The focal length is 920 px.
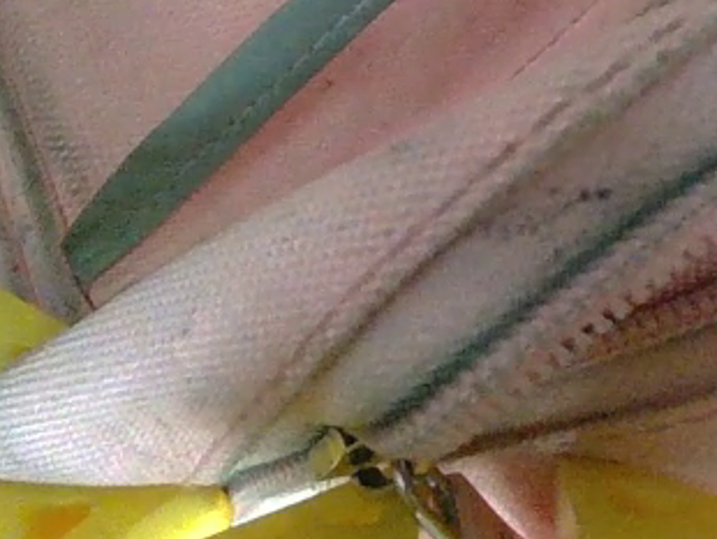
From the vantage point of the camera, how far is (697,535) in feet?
0.239

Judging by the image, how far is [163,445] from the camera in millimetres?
90

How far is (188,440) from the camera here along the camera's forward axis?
3.53 inches

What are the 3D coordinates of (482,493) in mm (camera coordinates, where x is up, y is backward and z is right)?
(-22, -93, 13)

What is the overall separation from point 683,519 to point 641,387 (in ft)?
0.051

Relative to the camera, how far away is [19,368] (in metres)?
0.095

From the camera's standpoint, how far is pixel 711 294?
0.081m

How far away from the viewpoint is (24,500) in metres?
0.095

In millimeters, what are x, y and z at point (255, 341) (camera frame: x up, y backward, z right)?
(-6, -85, -9)

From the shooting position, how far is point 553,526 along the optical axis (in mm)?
91

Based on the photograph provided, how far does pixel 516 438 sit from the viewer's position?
0.091 meters

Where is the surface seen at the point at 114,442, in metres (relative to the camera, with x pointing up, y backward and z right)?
(-0.016, -0.090, -0.022)

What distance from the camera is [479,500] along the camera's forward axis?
9.2 cm
